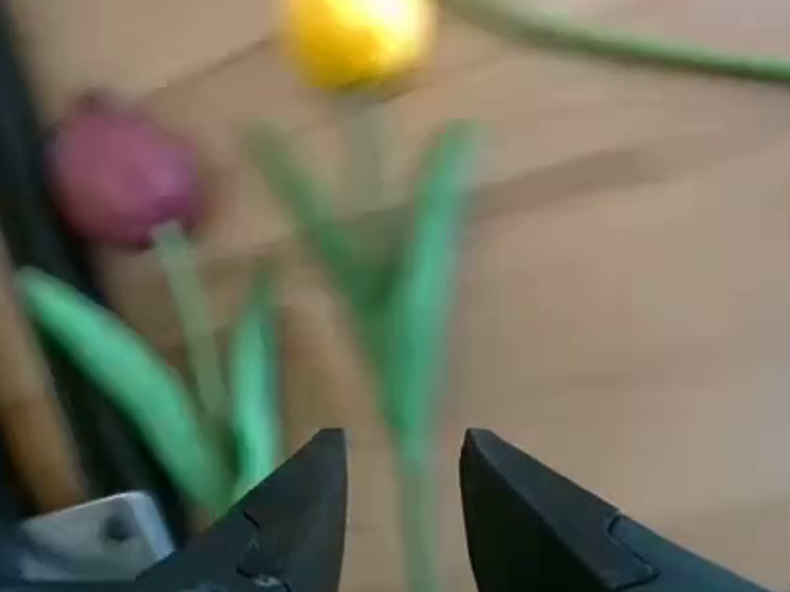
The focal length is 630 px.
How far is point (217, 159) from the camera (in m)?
0.208
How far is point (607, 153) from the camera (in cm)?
18.9
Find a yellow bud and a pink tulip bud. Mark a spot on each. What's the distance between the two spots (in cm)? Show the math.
Yellow bud: at (357, 35), depth ≈ 17.3 cm
Pink tulip bud: at (124, 171), depth ≈ 20.2 cm
Difference in the image plane ≈ 7.9 cm
Depth difference = 20.2 - 17.3 = 2.9 cm
Straight-line distance = sqrt(difference in the image plane^2 + depth difference^2) = sqrt(7.9^2 + 2.9^2) = 8.4 cm
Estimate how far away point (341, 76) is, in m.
0.181
